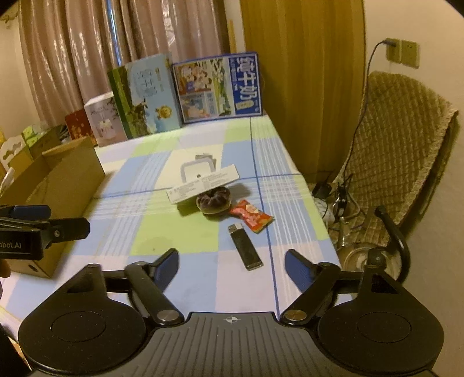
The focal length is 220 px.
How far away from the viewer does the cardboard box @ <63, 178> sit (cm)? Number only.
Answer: 35.7
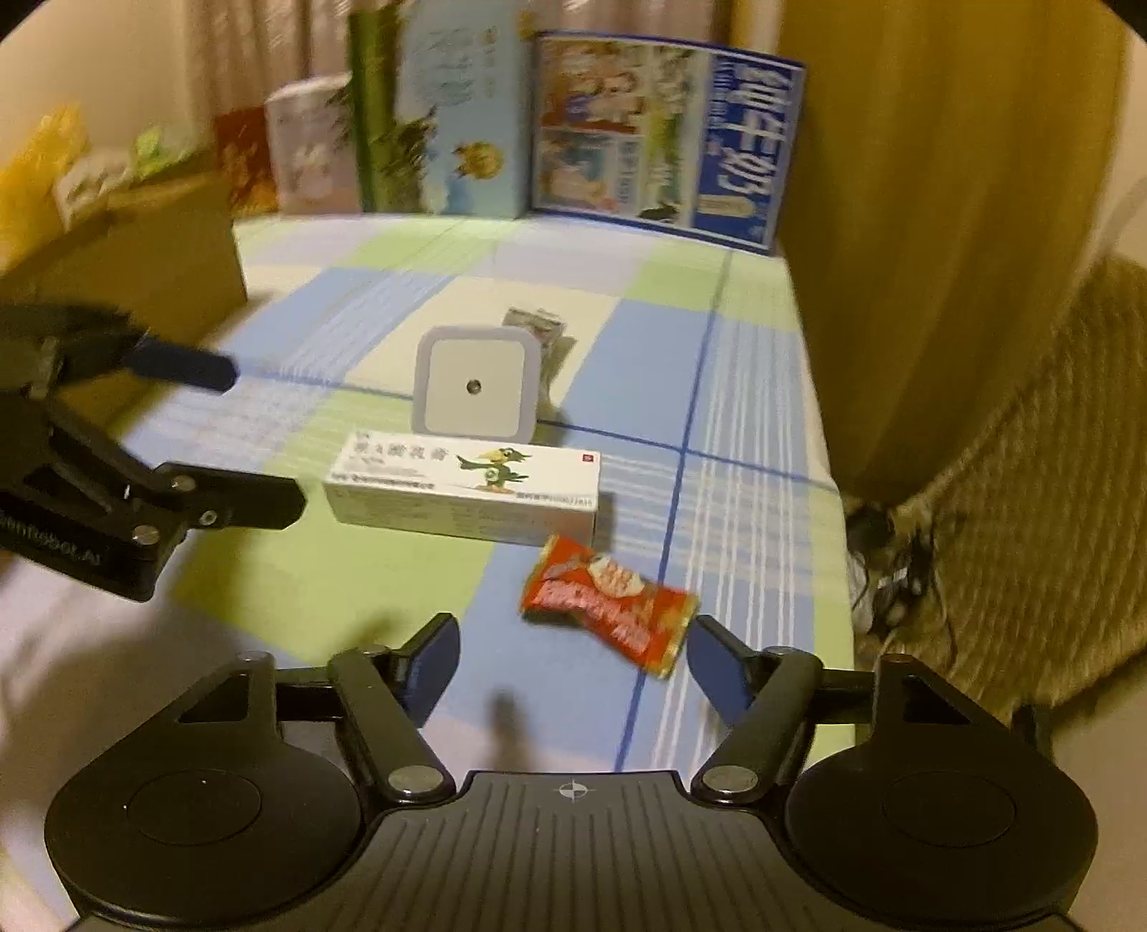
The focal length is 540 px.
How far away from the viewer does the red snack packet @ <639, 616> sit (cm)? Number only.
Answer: 20.6
